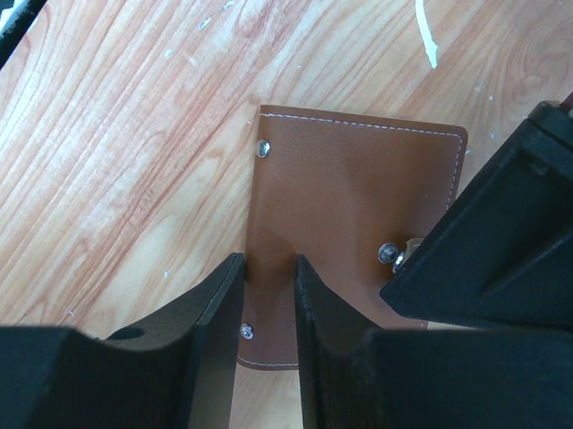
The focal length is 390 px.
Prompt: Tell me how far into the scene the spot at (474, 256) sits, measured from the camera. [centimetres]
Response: Looks like 11.5 cm.

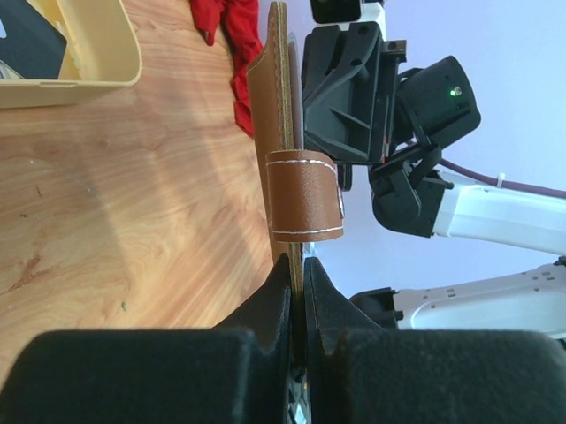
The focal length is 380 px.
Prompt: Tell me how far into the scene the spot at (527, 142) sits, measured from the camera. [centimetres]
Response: Looks like 62.9 cm.

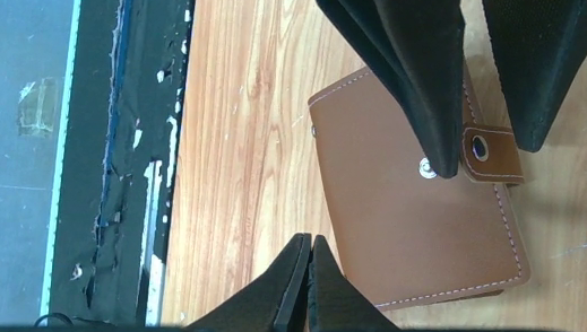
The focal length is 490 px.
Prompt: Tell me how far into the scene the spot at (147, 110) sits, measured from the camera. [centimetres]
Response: Looks like 33.1 cm.

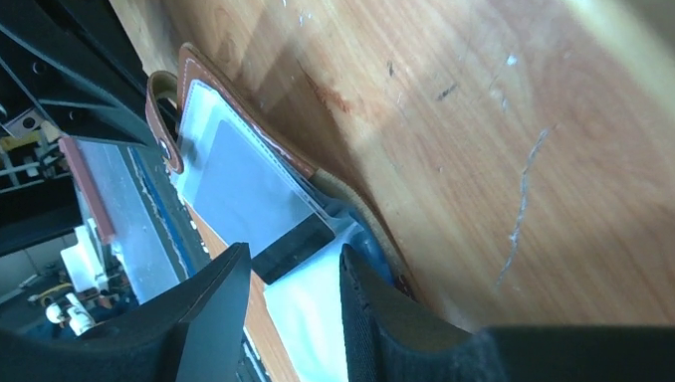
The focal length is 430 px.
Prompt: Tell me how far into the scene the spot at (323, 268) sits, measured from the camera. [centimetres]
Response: Looks like 15.2 cm.

